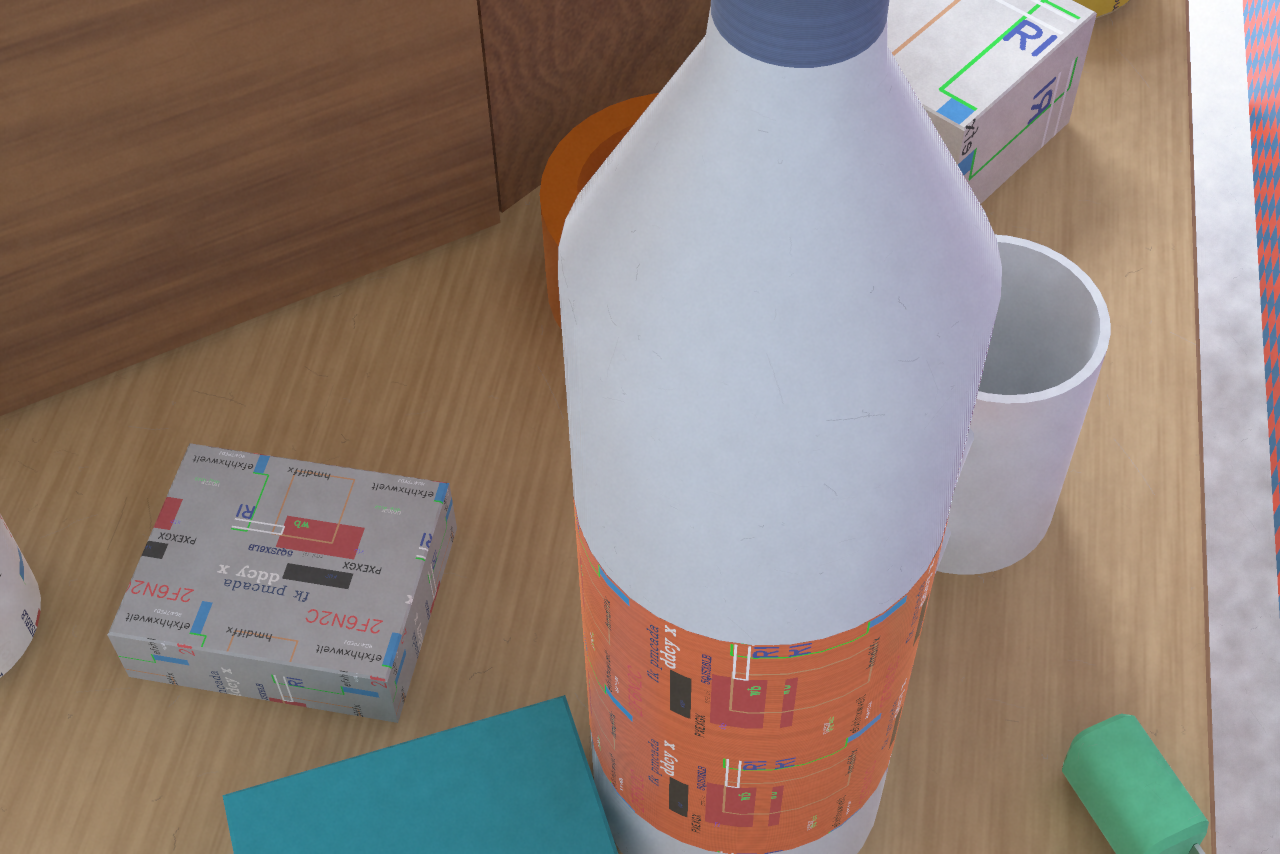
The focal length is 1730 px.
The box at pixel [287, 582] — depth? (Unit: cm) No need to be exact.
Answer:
The camera is separated from the box at pixel [287, 582] by 54 cm.
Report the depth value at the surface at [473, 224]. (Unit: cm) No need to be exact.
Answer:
Looking through the camera, the surface at [473, 224] is about 66 cm away.
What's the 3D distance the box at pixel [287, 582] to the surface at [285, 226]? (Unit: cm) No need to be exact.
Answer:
The vector from the box at pixel [287, 582] to the surface at [285, 226] has a length of 14 cm.
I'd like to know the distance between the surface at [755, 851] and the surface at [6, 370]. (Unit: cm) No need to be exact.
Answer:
The distance from the surface at [755, 851] to the surface at [6, 370] is 31 cm.
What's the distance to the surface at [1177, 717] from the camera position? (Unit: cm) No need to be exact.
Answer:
The distance between the camera and the surface at [1177, 717] comes out to 54 cm.
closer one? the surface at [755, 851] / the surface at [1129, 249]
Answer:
The surface at [755, 851] and the surface at [1129, 249] differ in depth, and the closer of them is the surface at [755, 851].
